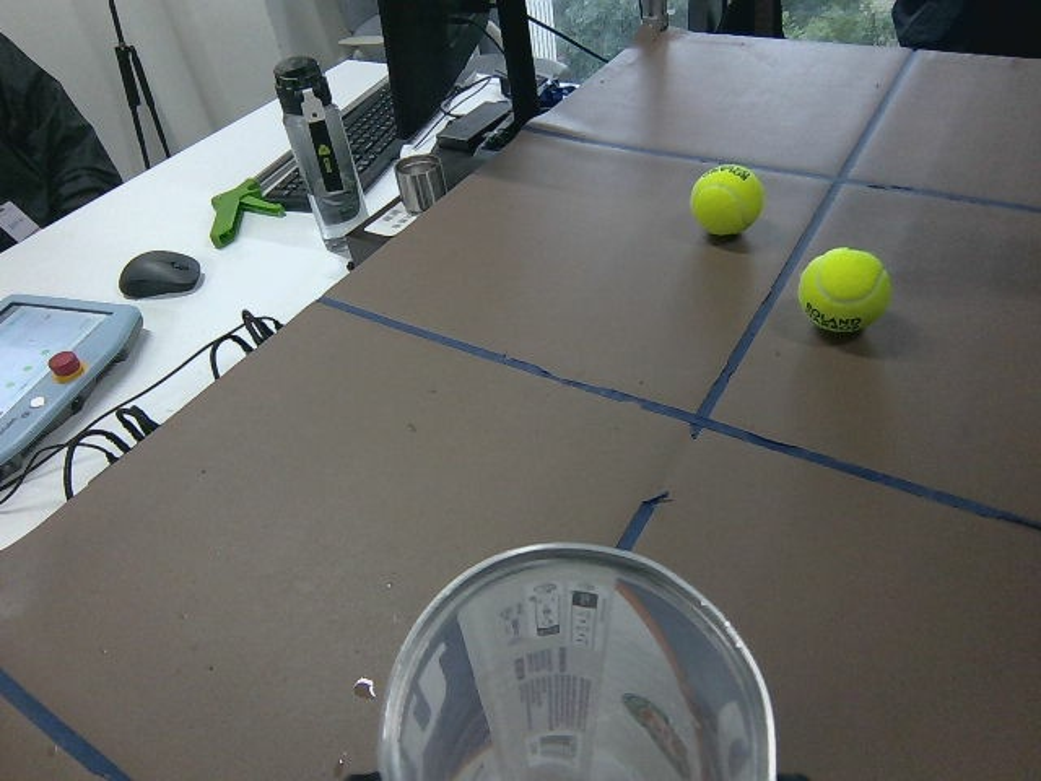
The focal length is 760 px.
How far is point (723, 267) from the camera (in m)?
0.710
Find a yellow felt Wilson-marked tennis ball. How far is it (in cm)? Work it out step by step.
Position in the image: (843, 285)
Endpoints: (844, 248), (844, 332)
Size in the image = 332 − 248 = 84 px
Real size ≈ 6.7 cm
Distance = focal length × real size ÷ size in the image = 760 × 6.7 ÷ 84 = 60.6 cm
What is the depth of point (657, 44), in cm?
115.8
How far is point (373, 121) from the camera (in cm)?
127.5
